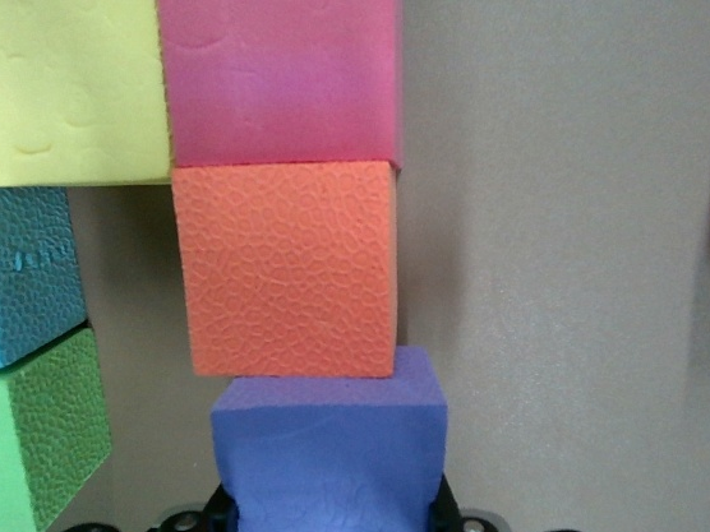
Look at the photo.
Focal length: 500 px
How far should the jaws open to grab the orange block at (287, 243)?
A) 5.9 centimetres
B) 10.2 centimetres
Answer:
A)
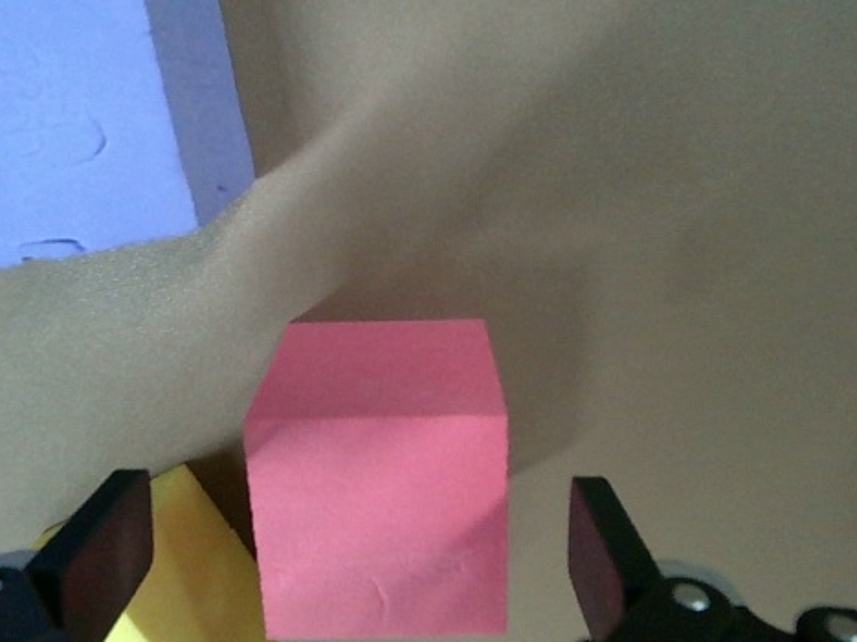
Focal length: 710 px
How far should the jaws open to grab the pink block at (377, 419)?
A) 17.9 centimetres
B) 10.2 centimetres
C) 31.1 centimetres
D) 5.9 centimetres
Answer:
D)
